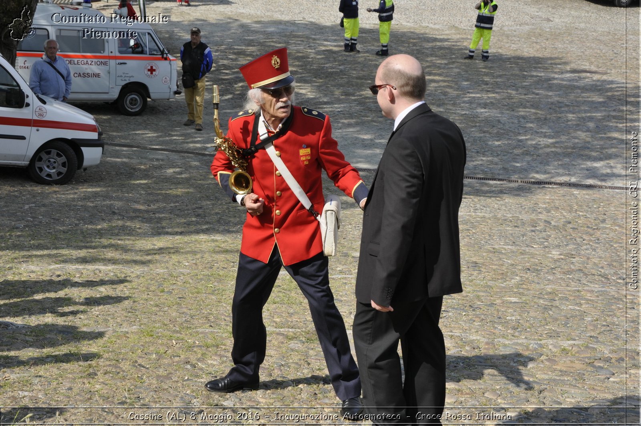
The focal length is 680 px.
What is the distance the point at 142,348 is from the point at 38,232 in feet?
12.0

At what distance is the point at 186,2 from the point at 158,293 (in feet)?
78.8

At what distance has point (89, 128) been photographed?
10711mm

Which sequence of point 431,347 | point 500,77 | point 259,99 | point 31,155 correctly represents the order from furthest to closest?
point 500,77
point 31,155
point 259,99
point 431,347

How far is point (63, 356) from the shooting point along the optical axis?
4.82m

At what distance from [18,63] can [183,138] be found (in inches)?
155

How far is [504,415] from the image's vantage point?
14.4 feet

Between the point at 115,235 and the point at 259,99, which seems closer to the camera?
the point at 259,99

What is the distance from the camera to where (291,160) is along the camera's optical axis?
13.8 feet

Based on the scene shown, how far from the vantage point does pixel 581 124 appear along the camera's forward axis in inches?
636

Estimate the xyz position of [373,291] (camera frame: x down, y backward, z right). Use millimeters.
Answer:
(374, -3246, 254)

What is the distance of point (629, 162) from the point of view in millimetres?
13656

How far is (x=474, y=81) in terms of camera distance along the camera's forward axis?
19609 mm

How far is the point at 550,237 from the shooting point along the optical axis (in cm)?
902

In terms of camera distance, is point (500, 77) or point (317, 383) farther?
point (500, 77)

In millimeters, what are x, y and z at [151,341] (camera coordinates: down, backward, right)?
(992, -5254, -1307)

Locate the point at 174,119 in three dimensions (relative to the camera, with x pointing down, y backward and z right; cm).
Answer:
(-222, -1616, -348)

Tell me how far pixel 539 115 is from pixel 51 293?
13617 millimetres

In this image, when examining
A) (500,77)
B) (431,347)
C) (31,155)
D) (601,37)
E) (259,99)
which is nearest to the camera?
(431,347)

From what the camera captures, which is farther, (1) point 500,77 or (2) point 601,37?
(2) point 601,37

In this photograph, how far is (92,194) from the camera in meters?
10.0

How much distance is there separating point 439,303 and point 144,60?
13.8 m

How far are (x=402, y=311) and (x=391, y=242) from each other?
411 mm
